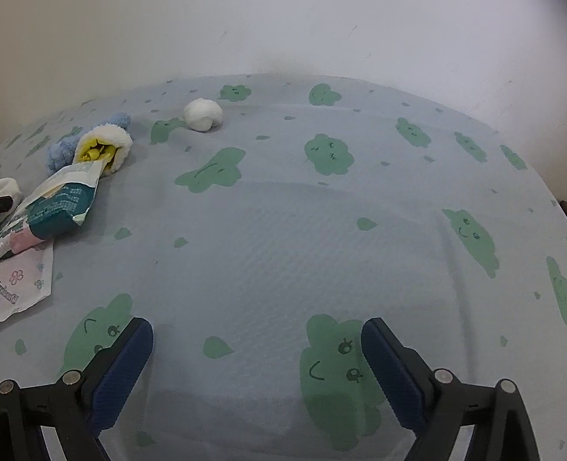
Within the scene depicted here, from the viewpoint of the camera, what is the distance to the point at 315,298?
5.42 inches

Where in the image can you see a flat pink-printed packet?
(17, 289)

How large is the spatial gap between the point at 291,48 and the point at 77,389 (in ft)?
1.512

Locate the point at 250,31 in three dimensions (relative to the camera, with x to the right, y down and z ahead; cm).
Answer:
(-4.3, -31.8, 33.6)

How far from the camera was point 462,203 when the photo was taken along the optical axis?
0.198m

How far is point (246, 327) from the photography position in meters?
0.126

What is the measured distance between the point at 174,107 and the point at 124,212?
8.38 inches

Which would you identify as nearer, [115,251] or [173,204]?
[115,251]

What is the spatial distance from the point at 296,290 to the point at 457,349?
10.0 cm

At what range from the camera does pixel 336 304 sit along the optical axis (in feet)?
0.445

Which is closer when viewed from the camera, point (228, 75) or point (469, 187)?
point (469, 187)

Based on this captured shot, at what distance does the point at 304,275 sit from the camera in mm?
147

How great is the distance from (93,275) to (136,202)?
0.071 m

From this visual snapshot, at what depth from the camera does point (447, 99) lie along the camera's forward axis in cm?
36.1

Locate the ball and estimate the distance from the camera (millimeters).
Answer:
(203, 113), 251 millimeters

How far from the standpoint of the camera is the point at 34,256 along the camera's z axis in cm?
13.7

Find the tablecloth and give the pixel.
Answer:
(301,232)

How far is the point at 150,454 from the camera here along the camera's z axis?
77 mm

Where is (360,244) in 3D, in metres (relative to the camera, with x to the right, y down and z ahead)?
(0.049, 0.008, 0.164)
